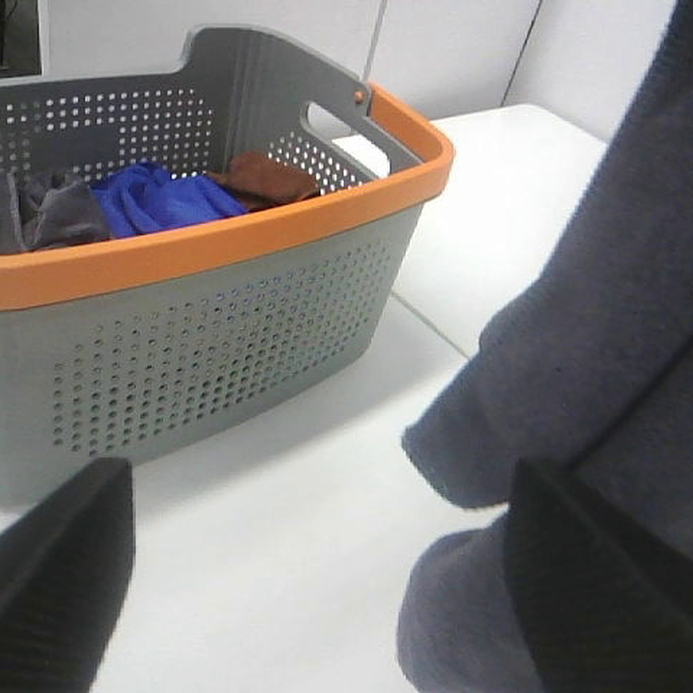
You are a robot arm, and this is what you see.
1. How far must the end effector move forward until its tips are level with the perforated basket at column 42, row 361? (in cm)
Around 23.8 cm to go.
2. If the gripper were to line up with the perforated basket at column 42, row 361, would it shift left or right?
Easy: left.
